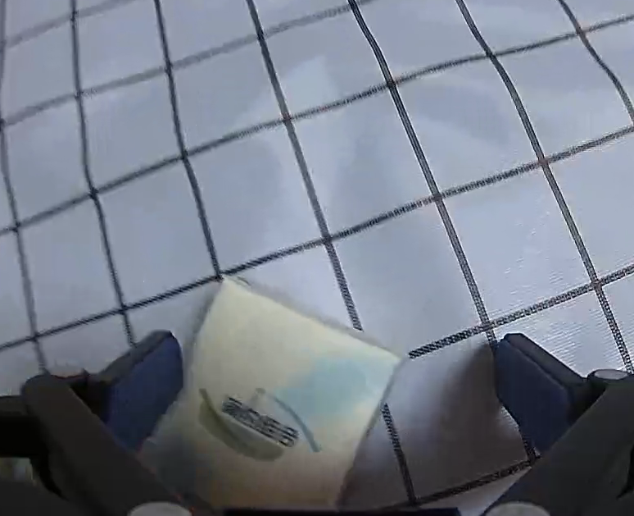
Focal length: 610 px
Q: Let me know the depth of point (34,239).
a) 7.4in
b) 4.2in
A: a)
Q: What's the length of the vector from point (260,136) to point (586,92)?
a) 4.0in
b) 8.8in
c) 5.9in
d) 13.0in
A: a)
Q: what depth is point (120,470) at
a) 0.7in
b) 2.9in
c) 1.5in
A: b)
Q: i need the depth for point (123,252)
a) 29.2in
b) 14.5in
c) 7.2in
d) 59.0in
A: c)
